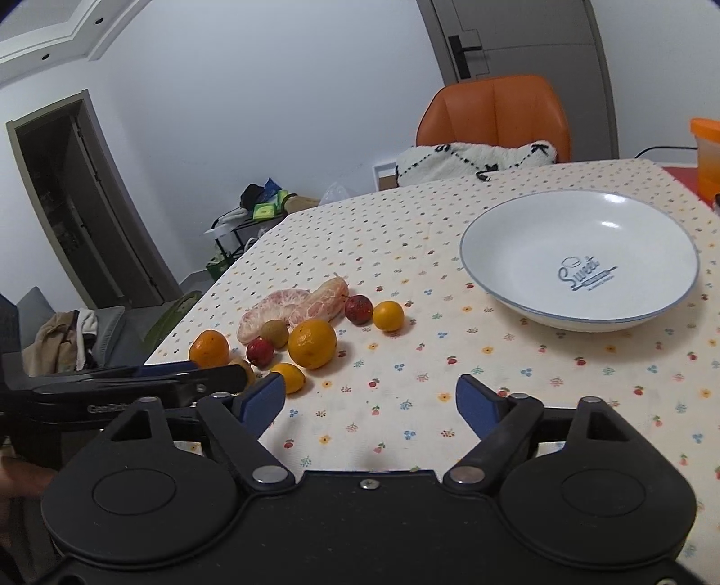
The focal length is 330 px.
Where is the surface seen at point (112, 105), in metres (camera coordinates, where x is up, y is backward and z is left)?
(1.570, -1.779, 2.096)

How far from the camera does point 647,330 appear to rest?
0.18m

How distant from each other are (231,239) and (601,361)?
2243 mm

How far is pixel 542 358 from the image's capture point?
0.20 meters

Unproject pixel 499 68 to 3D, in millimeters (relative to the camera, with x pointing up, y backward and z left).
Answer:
(1122, -1275, -634)

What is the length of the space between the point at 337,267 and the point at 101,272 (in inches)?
141.74

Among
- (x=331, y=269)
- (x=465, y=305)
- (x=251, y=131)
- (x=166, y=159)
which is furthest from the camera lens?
(x=166, y=159)

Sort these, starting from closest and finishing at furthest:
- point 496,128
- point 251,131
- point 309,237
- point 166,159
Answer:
point 309,237, point 496,128, point 251,131, point 166,159

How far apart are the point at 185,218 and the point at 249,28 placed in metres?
1.53

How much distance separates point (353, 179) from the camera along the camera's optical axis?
72.90 inches

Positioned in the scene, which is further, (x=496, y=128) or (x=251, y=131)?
(x=251, y=131)

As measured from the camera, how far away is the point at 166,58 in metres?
1.52

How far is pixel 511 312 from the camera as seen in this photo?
24.4 cm

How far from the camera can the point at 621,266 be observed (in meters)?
0.23

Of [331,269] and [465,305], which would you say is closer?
[465,305]

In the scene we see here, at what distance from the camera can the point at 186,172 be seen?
206.8 centimetres

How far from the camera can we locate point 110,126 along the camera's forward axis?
181.4 cm

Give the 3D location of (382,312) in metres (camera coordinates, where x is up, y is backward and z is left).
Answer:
(-0.012, -0.263, -0.010)

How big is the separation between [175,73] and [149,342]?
6.396 ft

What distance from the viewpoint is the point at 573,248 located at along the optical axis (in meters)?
0.27

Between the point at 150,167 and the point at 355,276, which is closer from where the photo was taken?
the point at 355,276

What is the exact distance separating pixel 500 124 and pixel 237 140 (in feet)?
5.42

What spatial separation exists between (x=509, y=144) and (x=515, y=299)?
0.81 metres
